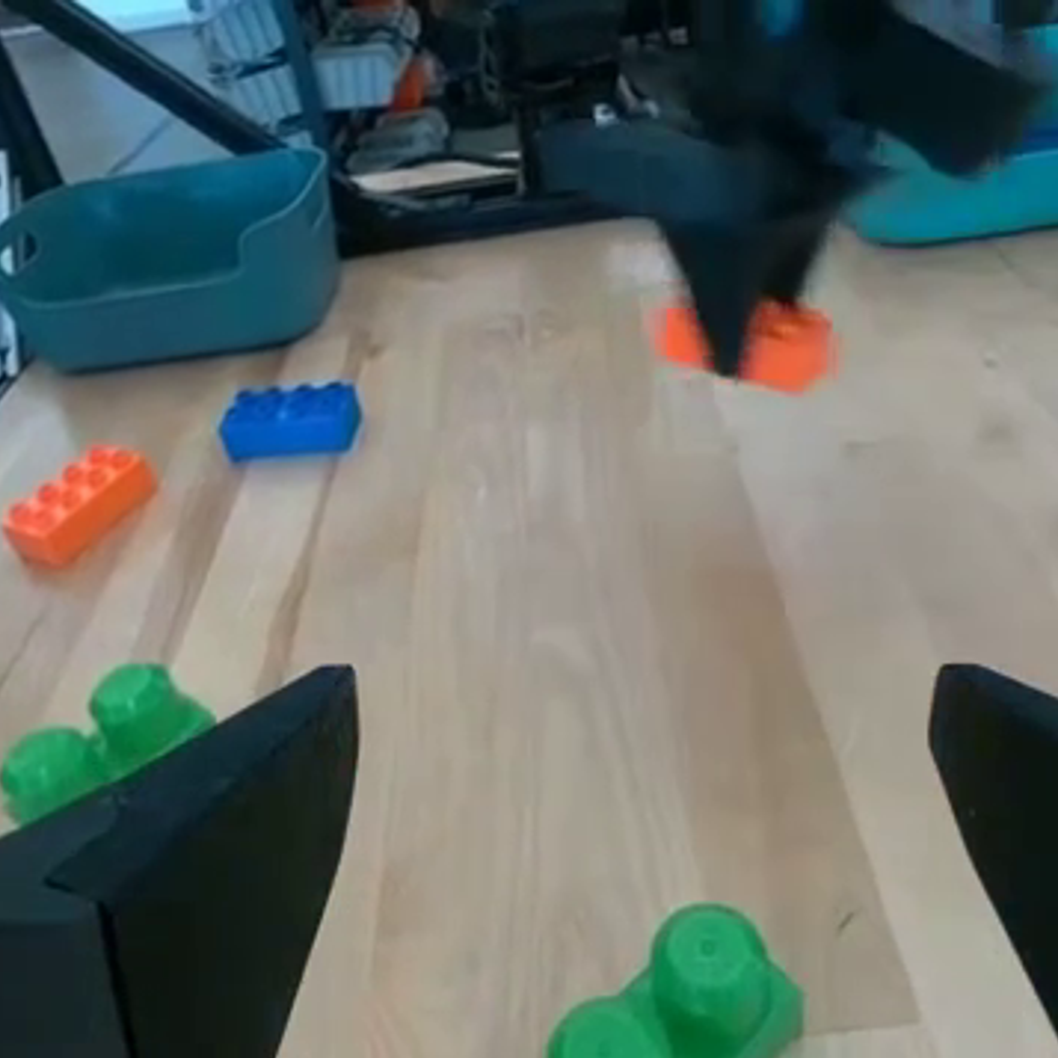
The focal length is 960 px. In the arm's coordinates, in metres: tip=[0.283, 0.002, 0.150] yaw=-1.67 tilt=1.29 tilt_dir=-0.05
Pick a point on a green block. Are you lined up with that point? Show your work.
Green block: at (709, 1009)
Spot straight below the gripper: below the picture
Error right in the picture ≈ 0.003 m
Error up in the picture ≈ 0.026 m
Picture right, in the arm's axes = (cos(yaw), sin(yaw)) = (cos(-1.67), sin(-1.67)) = (-0.099, -0.995)
Picture up, in the arm's axes = (-sin(yaw), cos(yaw)) = (0.995, -0.099)
Move = error right × picture right + error up × picture up = 0.003 × (-0.099, -0.995) + 0.026 × (0.995, -0.099) = (0.026, -0.006) m
Target = tip + move = (0.283, 0.002) + (0.026, -0.006) = (0.309, -0.004) m
Length of the move = √(0.026² + (-0.006)²) = 0.027 m
Lined up (within 0.02 m)? 0.027 ≥ 0.02, so no
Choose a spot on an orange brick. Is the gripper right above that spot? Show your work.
Orange brick: at (105, 487)
Spot straight below the gripper: below the picture
Error right in the picture ≈ -0.237 m
Error up in the picture ≈ 0.284 m
Picture right, in the arm's axes = (cos(yaw), sin(yaw)) = (cos(-1.67), sin(-1.67)) = (-0.099, -0.995)
Picture up, in the arm's axes = (-sin(yaw), cos(yaw)) = (0.995, -0.099)
Move = error right × picture right + error up × picture up = -0.237 × (-0.099, -0.995) + 0.284 × (0.995, -0.099) = (0.306, 0.208) m
Target = tip + move = (0.283, 0.002) + (0.306, 0.208) = (0.589, 0.210) m
Length of the move = √(0.306² + 0.208²) = 0.370 m
Lined up (within 0.02 m)? 0.370 ≥ 0.02, so no
